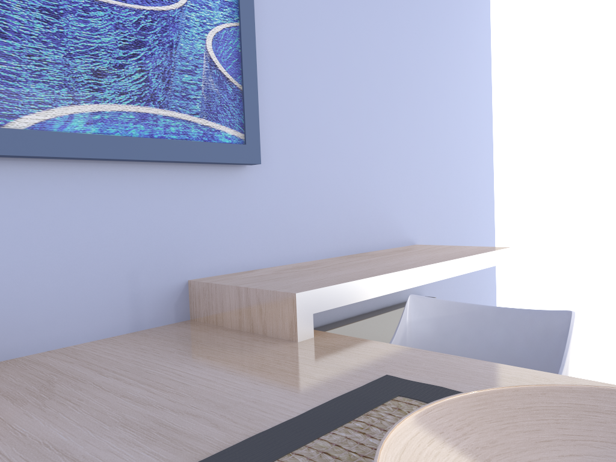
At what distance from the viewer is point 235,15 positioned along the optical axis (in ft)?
5.46

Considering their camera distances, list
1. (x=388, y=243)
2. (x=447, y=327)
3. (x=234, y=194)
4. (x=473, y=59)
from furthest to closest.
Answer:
(x=473, y=59) → (x=388, y=243) → (x=234, y=194) → (x=447, y=327)

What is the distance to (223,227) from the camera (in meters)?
1.72

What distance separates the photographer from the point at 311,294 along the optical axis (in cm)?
135

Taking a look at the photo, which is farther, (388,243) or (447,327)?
(388,243)

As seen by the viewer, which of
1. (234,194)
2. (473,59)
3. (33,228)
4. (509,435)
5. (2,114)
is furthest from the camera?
(473,59)

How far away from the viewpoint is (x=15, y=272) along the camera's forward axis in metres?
1.27

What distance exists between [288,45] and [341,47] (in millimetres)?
311

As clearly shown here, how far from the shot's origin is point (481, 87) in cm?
306

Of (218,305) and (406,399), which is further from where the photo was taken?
(218,305)

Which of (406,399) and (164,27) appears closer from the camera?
(406,399)

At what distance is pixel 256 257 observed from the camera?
183 centimetres

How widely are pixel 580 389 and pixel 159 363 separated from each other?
841mm

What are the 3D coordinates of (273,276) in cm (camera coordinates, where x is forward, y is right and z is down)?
(164, -11, 14)

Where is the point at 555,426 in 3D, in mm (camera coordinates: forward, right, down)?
(665, 309, 244)

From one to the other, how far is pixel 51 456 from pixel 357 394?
487 mm

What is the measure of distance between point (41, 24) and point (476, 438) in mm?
1257

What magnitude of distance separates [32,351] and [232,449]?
2.61 ft

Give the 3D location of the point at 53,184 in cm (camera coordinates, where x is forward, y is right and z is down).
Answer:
(133, -64, -12)

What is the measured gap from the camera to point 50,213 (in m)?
1.33

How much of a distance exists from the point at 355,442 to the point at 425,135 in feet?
6.82

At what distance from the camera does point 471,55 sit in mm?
2968

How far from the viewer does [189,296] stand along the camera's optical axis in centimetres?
163
